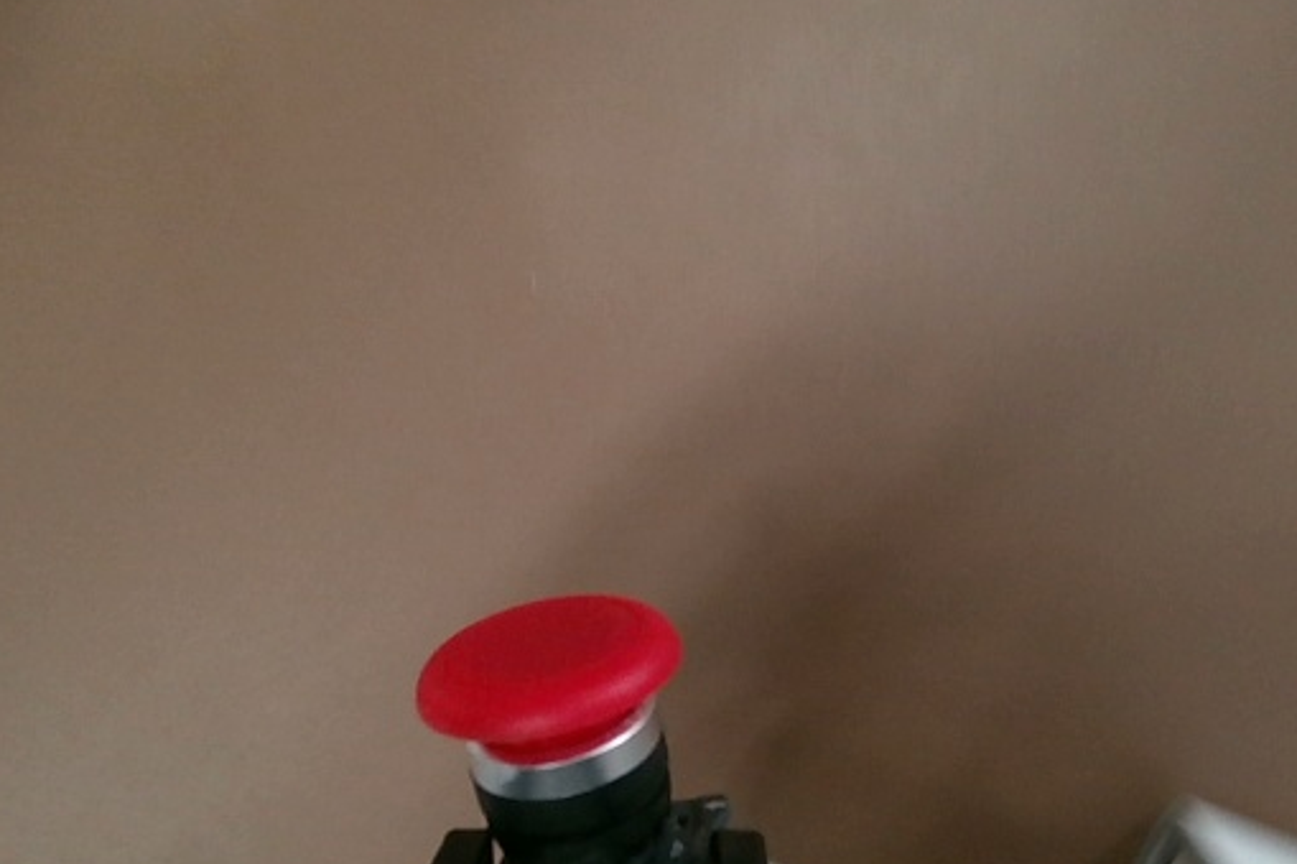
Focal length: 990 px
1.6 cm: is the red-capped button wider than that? yes
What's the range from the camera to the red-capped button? about 13.9 cm
